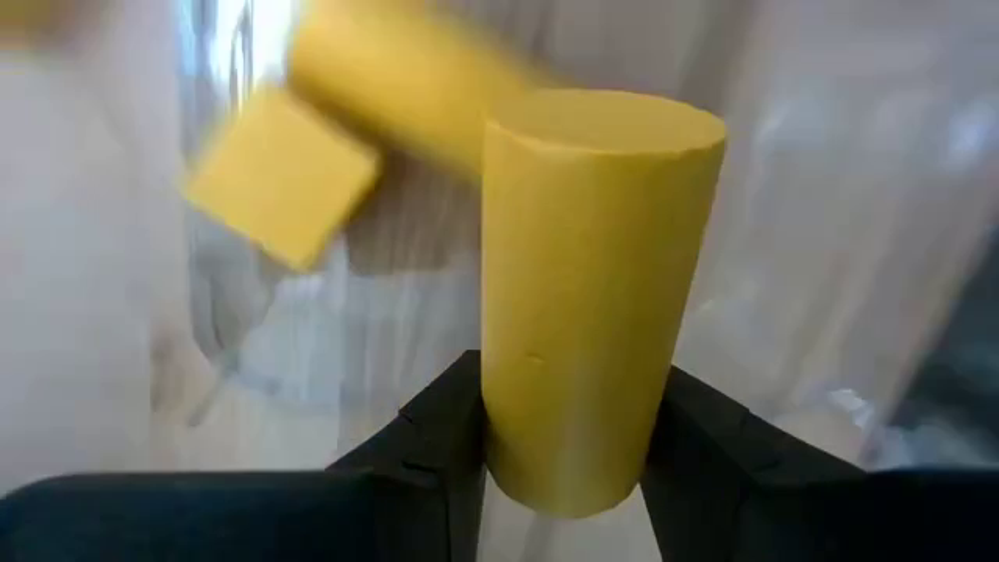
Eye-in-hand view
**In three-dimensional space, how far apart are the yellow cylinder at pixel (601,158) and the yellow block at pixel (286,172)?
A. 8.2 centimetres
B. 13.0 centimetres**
A

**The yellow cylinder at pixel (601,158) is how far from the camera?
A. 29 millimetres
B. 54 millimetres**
B

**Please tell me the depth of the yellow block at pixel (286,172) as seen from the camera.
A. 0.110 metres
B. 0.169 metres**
A

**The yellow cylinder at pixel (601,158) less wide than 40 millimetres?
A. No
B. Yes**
B

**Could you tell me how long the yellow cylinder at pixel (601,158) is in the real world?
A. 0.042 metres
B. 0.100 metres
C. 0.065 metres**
C

